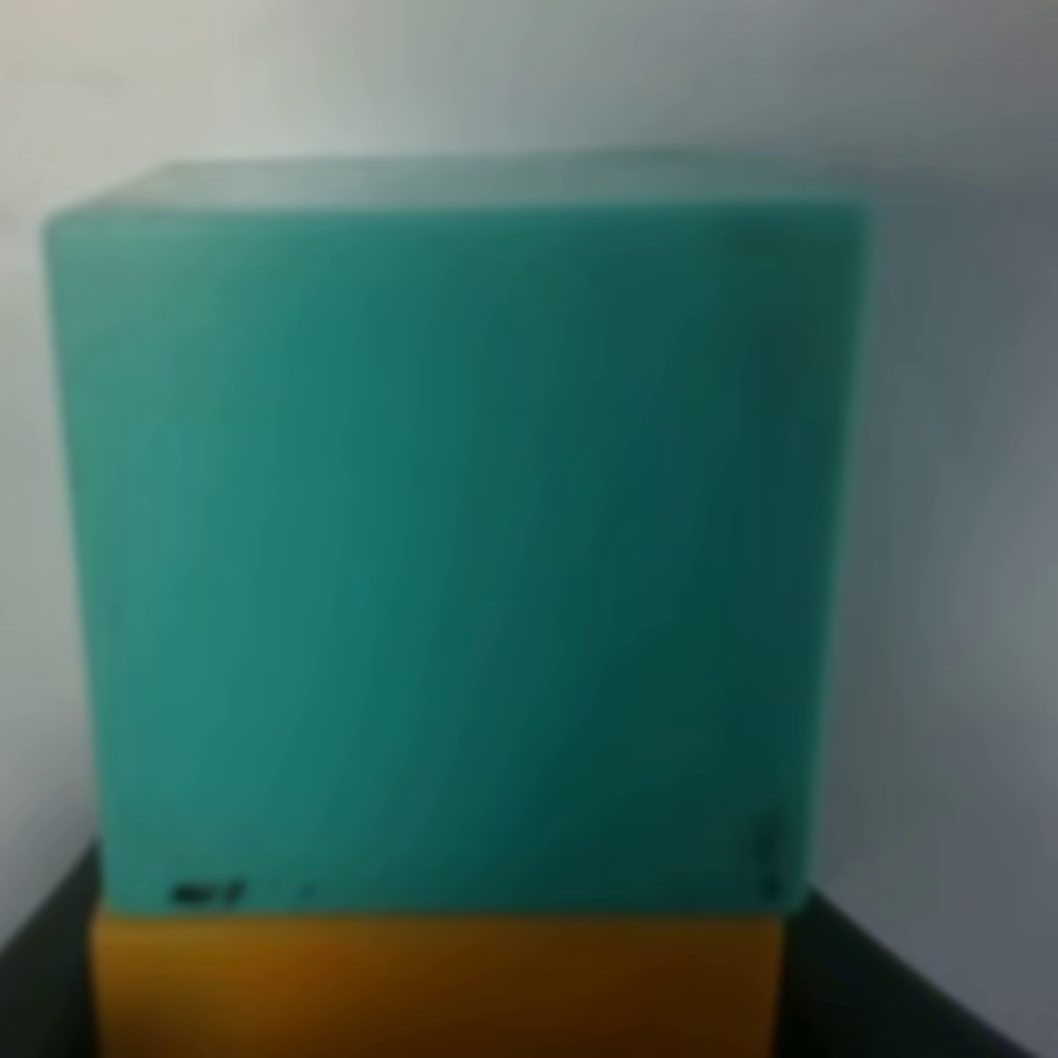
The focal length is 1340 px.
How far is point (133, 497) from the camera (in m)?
0.081
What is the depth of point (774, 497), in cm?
8.3
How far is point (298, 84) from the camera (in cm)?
11.0
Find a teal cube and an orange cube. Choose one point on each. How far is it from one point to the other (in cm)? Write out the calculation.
Teal cube: pixel (452, 541), depth ≈ 8.1 cm
Orange cube: pixel (439, 970), depth ≈ 9.3 cm
Gap across the image ≈ 3.0 cm
Depth gap = 9.3 − 8.1 = 1.2 cm
Straight-line distance = √(gap across the image² + depth gap²) = √(3.0² + 1.2²) = 3.2 cm
